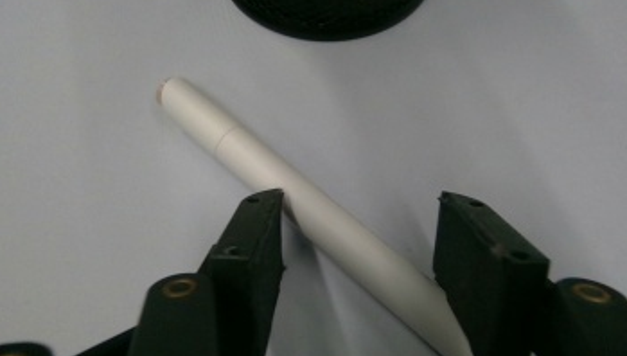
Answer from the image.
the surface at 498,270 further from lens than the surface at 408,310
No
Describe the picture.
A gripper's two jaws reach down around a slim stick-like object on a plain surface, with part of a round item at the top edge.
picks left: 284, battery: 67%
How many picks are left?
There are 284 picks left.
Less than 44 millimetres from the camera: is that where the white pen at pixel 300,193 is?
No
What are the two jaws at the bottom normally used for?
Gripping and picking things up.
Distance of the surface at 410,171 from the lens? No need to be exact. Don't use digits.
One hundred eighteen millimetres
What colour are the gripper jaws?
The gripper jaws are black.
